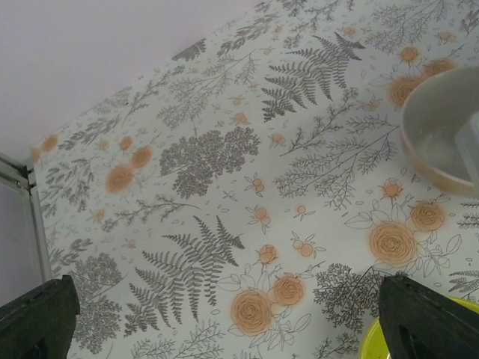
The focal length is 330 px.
How far apart are the jaw tips and the tan bowl @ (466, 90) in centimeters? No need to be exact. Answer in JSON. Answer: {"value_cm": 31}
How far apart are the jaw tips and the floral cloth @ (239, 203) in centimeters? No need to be exact. Answer in JSON. Answer: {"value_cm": 27}
How far apart are the jaw tips and the lime-yellow bowl @ (373, 342) in centimeters? No need to be exact. Answer in JSON. Answer: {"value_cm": 20}
